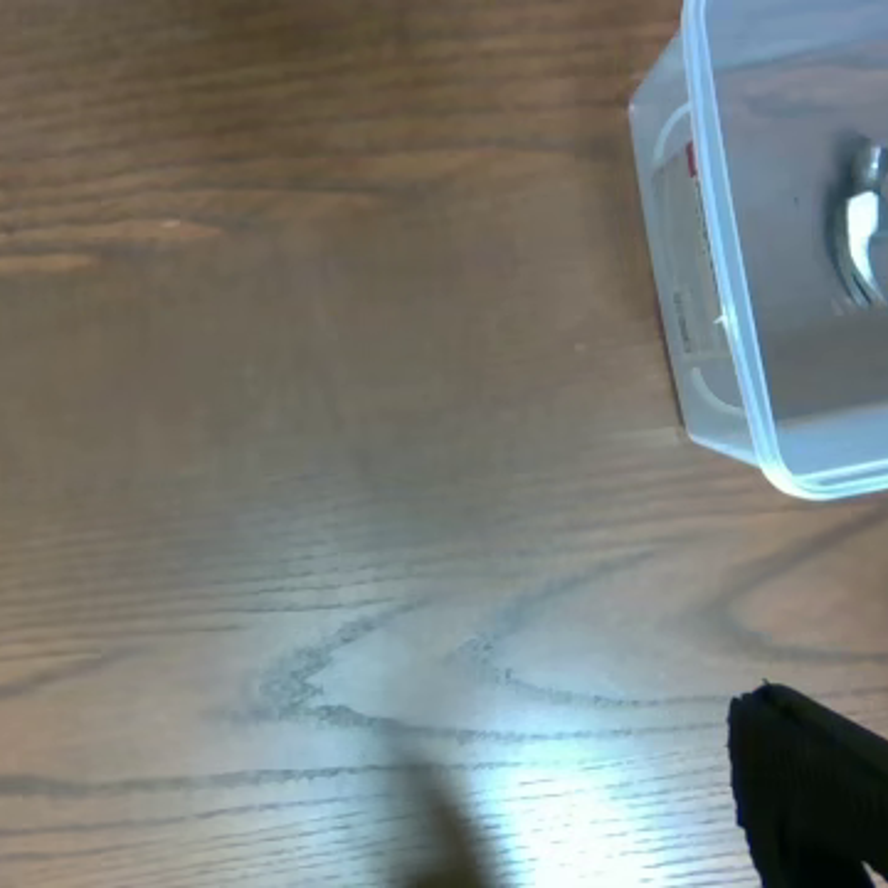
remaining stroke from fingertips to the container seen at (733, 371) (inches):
7.7
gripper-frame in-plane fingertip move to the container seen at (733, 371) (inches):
right by 5.5, down by 1.1
